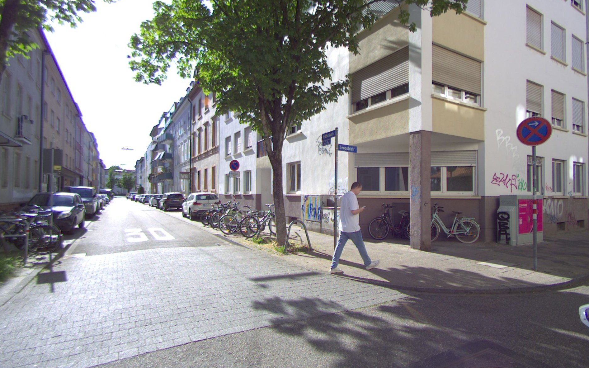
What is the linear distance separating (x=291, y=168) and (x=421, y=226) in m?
7.72

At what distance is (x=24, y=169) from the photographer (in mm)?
20025

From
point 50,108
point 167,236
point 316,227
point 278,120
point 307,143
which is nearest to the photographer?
point 278,120

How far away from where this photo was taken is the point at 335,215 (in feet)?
19.9

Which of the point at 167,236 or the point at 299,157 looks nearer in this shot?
the point at 167,236

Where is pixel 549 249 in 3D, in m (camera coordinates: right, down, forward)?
(7.01, 1.73, 8.36)

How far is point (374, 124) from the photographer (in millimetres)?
9487

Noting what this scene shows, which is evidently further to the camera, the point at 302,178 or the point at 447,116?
the point at 302,178

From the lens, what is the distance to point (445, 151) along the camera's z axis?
10.1 metres

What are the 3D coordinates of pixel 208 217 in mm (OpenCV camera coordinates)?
(-3878, 1454, 13845)

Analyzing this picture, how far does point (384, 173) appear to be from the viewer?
10609 millimetres

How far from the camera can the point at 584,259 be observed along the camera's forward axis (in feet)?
23.5

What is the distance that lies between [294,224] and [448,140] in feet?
22.1

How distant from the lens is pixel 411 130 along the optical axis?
835 cm

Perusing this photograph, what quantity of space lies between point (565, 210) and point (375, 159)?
894 cm

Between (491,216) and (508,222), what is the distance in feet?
2.00

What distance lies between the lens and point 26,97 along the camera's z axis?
66.5 feet

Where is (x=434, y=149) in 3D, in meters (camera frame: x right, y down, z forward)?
(4.63, -1.09, 10.15)

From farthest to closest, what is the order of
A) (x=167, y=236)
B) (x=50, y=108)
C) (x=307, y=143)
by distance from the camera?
(x=50, y=108)
(x=307, y=143)
(x=167, y=236)

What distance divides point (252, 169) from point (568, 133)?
15.0 m

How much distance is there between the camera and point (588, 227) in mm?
13726

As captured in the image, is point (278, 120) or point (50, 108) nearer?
point (278, 120)

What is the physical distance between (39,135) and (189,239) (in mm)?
21001
